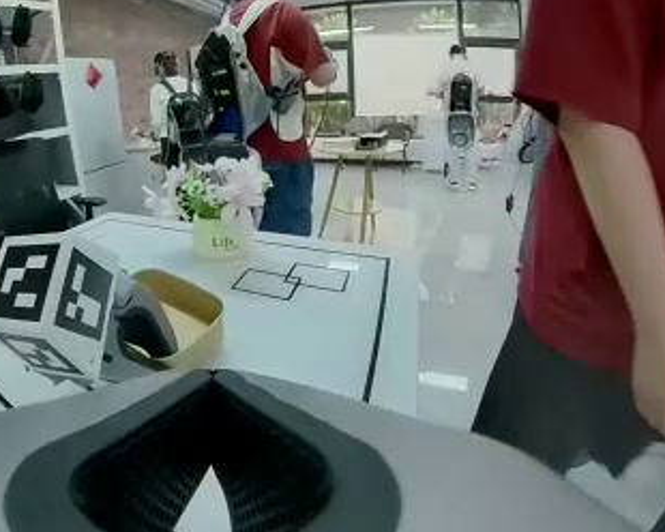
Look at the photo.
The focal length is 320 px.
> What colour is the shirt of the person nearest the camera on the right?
Dark red
> Determine whether the spot at (x=243, y=290) or the spot at (x=440, y=174) is closer to the camera. Answer in a sentence.
It's the spot at (x=243, y=290).
> How far from the camera would you say the flower pot located at (x=217, y=202) is? Give it in centimeters. Tell me briefly.
50 cm, roughly.
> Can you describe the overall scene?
A bright indoor room with a shiny pale floor holds a white table with a pot of flowers, a yellow container and a cube-like object on it. Several people are standing around, some of them wearing backpacks or gear on their backs. Large windows and a white board or screen are visible at the back.
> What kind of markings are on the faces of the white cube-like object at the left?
Black-and-white square marker patterns
> What is the distance between the spot at (x=129, y=65) and the flower pot located at (x=217, y=202), measured point to point? Give it in centimeters. Answer in a sentence.
The distance is about 357 cm.
